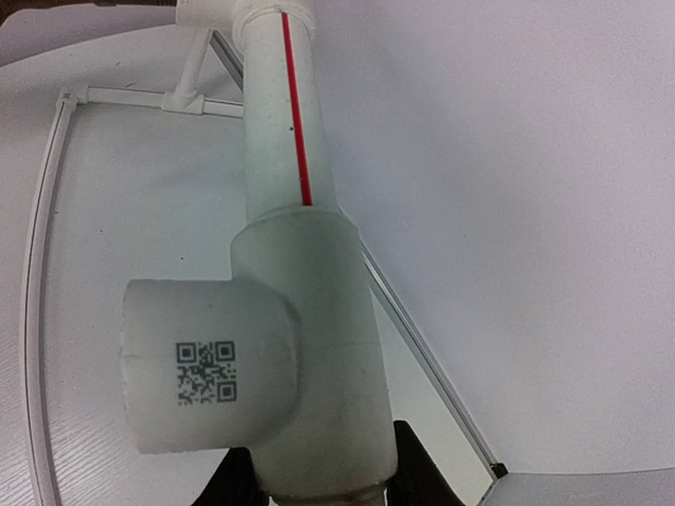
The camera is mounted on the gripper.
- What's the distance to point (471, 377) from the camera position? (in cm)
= 56.8
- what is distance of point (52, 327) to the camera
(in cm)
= 34.0
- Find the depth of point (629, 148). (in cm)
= 27.5
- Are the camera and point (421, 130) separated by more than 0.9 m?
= nope
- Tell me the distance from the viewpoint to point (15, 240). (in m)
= 0.346
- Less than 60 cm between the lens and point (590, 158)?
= yep
